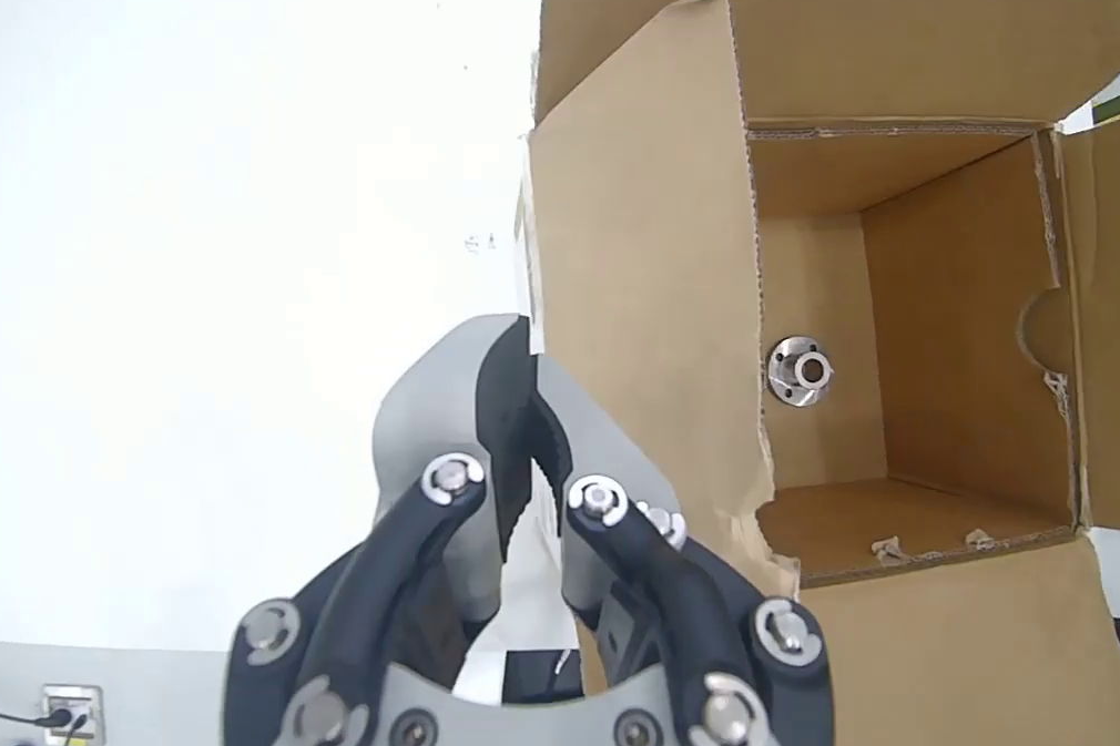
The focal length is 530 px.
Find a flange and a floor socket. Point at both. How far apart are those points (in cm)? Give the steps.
Flange: pixel (800, 371), depth ≈ 41.3 cm
Floor socket: pixel (78, 705), depth ≈ 89.2 cm
Gap in the image plane ≈ 120.5 cm
Depth gap = 89.2 − 41.3 = 47.9 cm
Total distance = √(gap in the image plane² + depth gap²) = √(120.5² + 47.9²) = 129.7 cm
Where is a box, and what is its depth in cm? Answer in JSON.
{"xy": [641, 259], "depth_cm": 19.2}
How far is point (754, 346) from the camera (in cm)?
15.0
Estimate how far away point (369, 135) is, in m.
0.405
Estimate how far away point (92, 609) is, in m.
0.373
